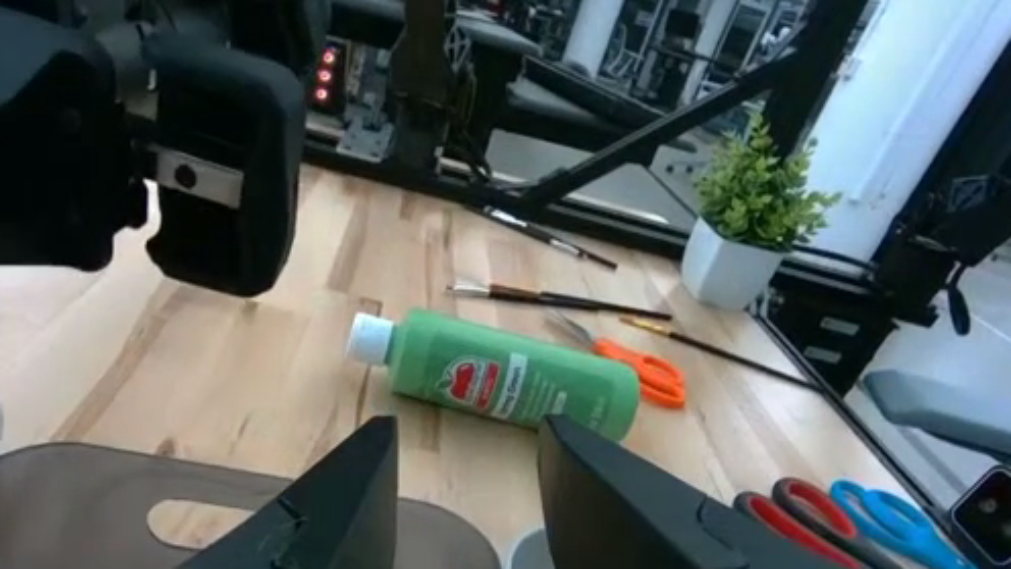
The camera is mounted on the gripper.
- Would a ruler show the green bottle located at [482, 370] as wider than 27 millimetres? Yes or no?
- Yes.
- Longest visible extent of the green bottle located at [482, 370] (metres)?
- 0.160 metres.
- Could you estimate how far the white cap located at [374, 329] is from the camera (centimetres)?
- 36.7 centimetres.
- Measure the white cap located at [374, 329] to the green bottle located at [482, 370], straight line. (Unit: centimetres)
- 6.4 centimetres.
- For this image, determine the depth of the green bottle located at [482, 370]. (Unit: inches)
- 14.0 inches.
